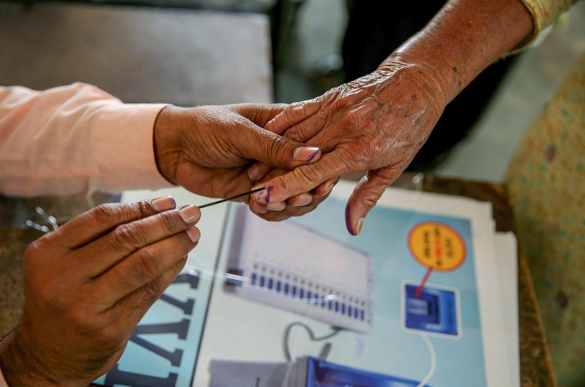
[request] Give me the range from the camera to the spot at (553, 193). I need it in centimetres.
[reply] around 78.9 centimetres
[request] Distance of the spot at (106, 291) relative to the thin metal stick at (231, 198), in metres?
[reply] around 0.143 metres
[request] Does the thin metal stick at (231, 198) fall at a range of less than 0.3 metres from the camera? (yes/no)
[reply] no
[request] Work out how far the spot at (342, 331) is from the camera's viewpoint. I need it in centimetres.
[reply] around 64.1 centimetres
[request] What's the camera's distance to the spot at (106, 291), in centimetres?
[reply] around 50.8 centimetres
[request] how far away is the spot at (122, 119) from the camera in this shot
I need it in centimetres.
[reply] around 67.9 centimetres
